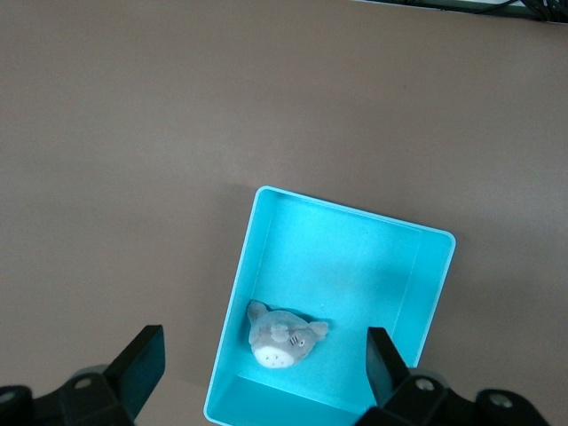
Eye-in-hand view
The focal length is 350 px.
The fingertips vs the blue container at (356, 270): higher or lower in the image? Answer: lower
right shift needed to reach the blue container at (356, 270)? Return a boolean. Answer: true
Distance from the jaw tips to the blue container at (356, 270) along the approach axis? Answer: 34.5 cm
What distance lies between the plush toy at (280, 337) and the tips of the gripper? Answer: 31.1 cm
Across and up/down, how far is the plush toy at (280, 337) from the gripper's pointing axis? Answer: 0.2 cm right, then 12.5 cm down
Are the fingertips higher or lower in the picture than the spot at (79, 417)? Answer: higher
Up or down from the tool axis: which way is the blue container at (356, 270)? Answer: down
